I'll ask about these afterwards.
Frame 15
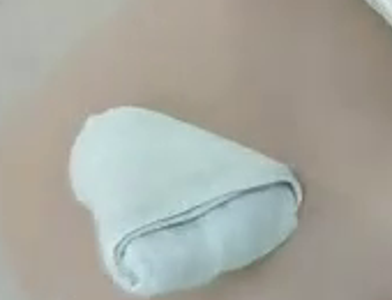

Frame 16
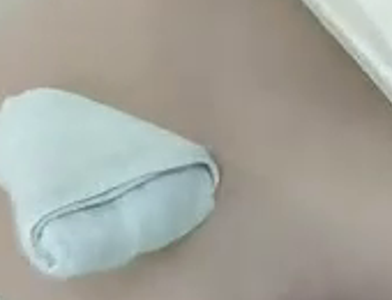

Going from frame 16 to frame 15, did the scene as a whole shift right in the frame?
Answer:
yes
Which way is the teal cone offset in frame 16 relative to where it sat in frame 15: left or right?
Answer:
left
